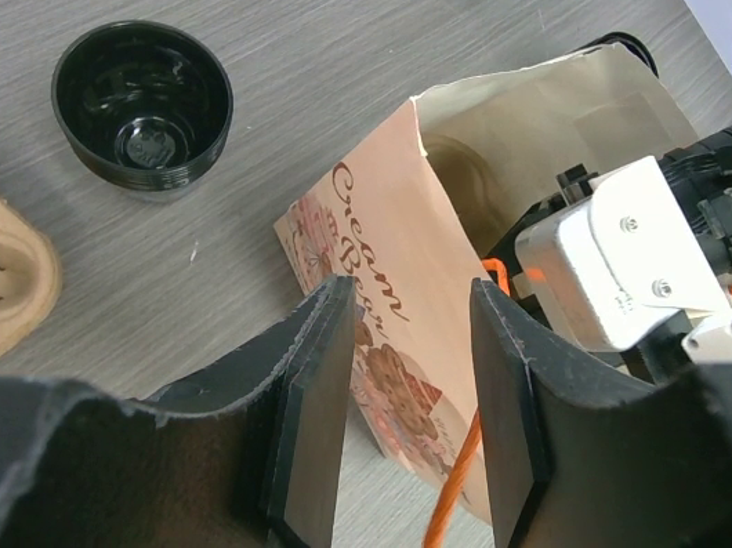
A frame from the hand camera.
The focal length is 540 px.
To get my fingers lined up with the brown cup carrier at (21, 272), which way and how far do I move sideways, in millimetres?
241 mm to the left.
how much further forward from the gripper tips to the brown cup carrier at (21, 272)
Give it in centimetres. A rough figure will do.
10 cm more.
